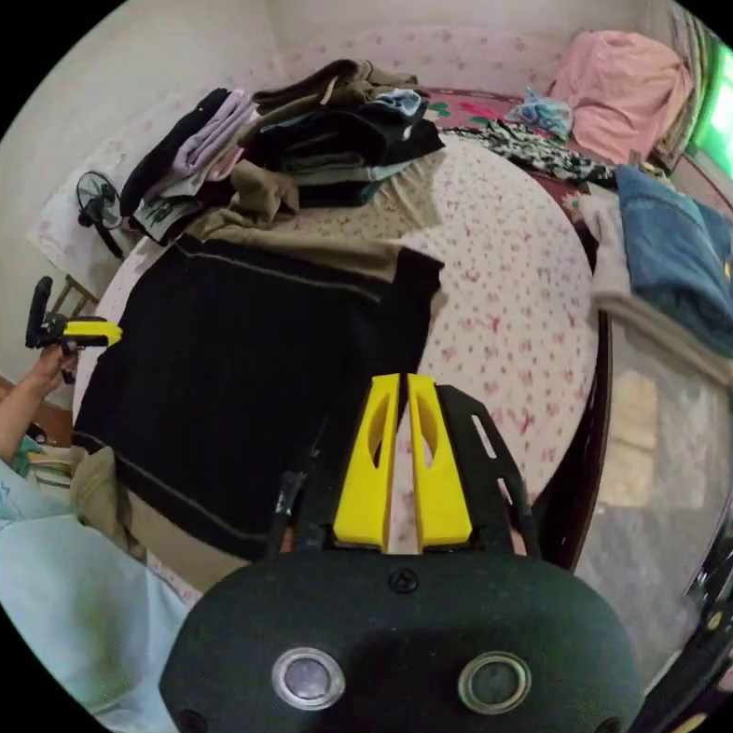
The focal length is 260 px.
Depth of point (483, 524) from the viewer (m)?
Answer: That's 0.055 meters.
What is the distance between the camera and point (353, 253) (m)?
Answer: Looks like 0.345 meters.
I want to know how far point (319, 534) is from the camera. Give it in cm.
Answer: That's 5.8 centimeters.
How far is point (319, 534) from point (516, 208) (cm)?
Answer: My estimate is 56.1 centimeters.
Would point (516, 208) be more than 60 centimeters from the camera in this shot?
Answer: no
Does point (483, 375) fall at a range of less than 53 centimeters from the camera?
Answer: yes
